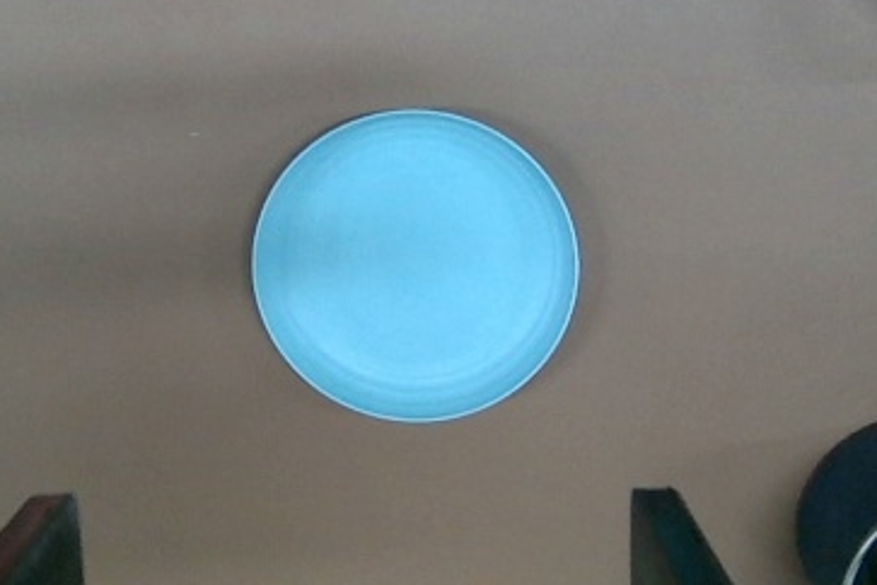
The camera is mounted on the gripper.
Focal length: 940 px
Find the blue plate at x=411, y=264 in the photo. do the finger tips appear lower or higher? Lower
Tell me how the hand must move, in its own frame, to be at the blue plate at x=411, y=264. 0.9 centimeters to the right, 5.5 centimeters down, 42.9 centimeters forward
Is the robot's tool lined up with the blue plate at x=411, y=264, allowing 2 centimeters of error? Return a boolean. False
